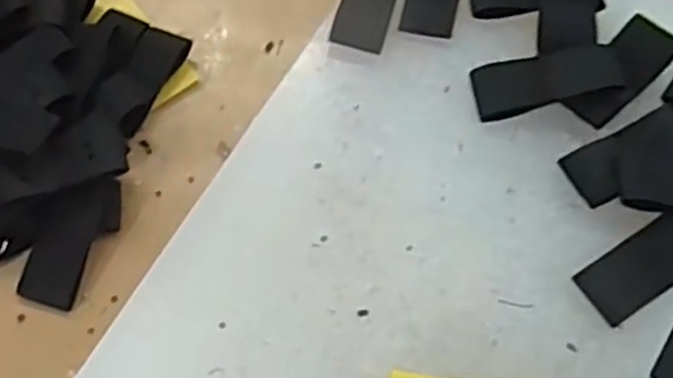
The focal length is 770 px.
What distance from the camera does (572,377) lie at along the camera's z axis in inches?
11.76

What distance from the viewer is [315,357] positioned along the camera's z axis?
0.300 meters

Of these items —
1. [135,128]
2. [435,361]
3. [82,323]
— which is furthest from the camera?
[135,128]

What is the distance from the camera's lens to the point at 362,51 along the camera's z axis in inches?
14.16

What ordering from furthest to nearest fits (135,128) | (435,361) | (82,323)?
(135,128), (82,323), (435,361)

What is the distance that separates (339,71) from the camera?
357 millimetres

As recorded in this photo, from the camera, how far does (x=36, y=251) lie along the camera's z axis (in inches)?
13.44

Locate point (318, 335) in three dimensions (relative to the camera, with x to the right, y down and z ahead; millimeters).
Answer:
(-7, 58, 303)

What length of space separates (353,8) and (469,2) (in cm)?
5.5

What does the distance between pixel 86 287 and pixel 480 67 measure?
205 mm

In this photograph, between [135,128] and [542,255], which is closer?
[542,255]

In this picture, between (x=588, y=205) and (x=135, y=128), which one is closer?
(x=588, y=205)

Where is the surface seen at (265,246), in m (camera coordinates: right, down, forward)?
(-0.030, 0.024, 0.317)

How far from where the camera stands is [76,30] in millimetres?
389

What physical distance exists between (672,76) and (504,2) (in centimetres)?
8.2

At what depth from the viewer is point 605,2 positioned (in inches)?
14.55

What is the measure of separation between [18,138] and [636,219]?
0.875ft

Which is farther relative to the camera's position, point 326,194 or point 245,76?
point 245,76

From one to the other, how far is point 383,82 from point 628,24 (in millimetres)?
114

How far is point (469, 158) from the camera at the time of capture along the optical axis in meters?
0.339

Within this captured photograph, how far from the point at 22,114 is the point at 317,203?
142mm

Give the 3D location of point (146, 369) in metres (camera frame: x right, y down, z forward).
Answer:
(-0.074, 0.070, 0.293)

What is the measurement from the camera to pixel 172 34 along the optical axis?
40.4 centimetres
